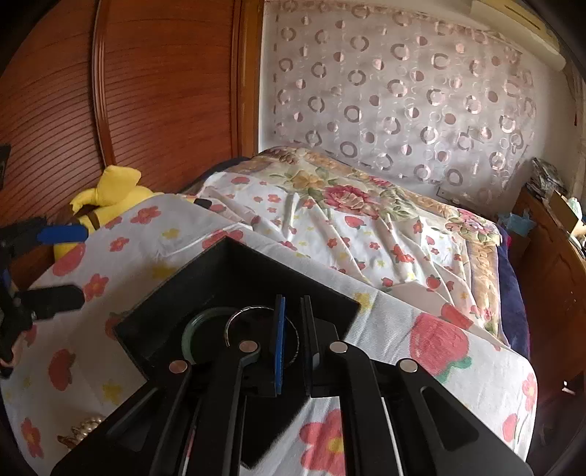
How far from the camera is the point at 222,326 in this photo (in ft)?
0.590

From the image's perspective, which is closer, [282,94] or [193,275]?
[193,275]

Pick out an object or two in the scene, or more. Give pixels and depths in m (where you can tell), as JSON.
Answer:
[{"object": "silver bangle", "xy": [234, 322]}, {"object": "wooden wardrobe", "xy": [146, 91], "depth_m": 0.554}, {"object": "green bangle", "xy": [190, 333]}]

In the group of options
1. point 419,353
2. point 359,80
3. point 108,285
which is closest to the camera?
point 419,353

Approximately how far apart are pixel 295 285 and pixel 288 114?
2.053 meters

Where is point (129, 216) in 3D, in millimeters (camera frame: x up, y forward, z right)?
(51, 308, -275)

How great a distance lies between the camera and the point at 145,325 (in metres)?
0.138

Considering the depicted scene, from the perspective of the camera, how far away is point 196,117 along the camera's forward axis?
0.829 meters

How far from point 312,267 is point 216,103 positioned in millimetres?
1037

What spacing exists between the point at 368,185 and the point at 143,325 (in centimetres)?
110.8

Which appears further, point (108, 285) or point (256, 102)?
point (256, 102)

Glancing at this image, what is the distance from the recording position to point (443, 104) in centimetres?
113.0

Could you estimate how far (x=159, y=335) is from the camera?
0.507 feet

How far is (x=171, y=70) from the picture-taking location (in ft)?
1.929

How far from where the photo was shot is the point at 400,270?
0.608 meters

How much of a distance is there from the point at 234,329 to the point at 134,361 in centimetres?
8.4

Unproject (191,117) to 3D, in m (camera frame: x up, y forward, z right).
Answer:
(0.572, 0.808, -0.446)

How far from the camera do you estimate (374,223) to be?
0.793m
